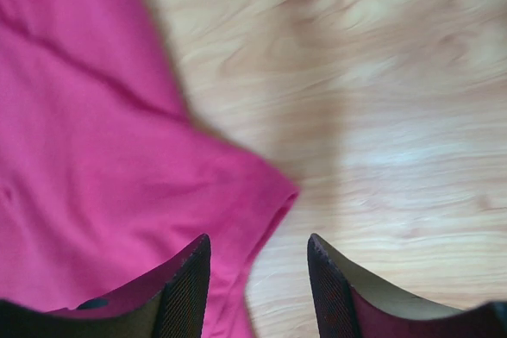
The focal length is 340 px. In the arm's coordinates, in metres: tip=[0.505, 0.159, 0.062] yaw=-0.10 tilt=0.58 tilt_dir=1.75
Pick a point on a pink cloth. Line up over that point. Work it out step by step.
Pink cloth: at (105, 182)
Where the gripper would land: (268, 223)
Error right in the picture ≈ -0.091 m
Error up in the picture ≈ 0.017 m
Picture right, in the arm's axes = (cos(yaw), sin(yaw)) = (cos(-0.10), sin(-0.10)) = (0.995, -0.100)
Picture up, in the arm's axes = (-sin(yaw), cos(yaw)) = (0.100, 0.995)
Move = error right × picture right + error up × picture up = -0.091 × (0.995, -0.100) + 0.017 × (0.100, 0.995) = (-0.089, 0.026) m
New position = tip + move = (0.505, 0.159) + (-0.089, 0.026) = (0.416, 0.185) m
Distance to move = √((-0.089)² + 0.026²) = 0.093 m
Already lined up (within 0.02 m)? 0.093 ≥ 0.02, so no
